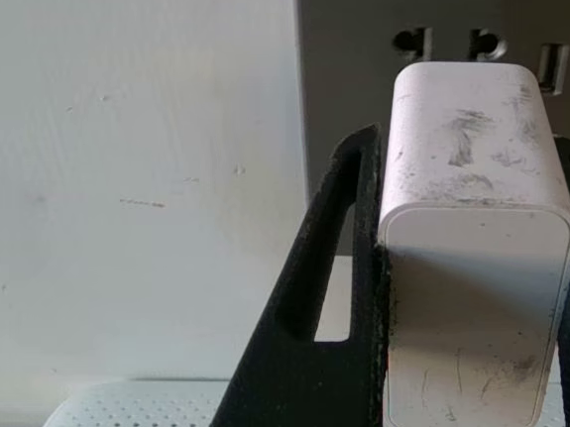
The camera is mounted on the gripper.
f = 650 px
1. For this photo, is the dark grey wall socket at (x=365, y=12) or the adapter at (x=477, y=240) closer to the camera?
the adapter
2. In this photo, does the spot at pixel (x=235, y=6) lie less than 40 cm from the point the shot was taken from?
yes
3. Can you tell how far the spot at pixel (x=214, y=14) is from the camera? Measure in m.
approximately 0.162 m
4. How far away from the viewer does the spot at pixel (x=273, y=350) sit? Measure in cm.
approximately 8.0 cm
